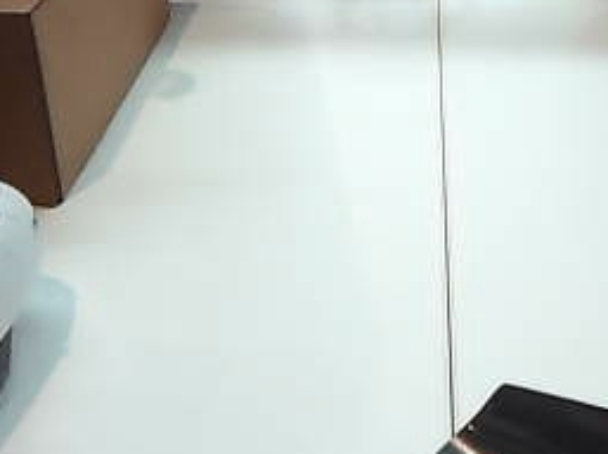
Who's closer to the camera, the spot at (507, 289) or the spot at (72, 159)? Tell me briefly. The spot at (507, 289), I think.
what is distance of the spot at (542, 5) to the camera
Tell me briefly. Around 69.5 centimetres.
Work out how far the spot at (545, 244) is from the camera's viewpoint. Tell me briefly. Roughly 45.1 centimetres.
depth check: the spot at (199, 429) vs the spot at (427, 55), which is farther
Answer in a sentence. The spot at (427, 55), it's more distant.
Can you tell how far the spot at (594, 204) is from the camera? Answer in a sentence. I'd say 47.6 centimetres.
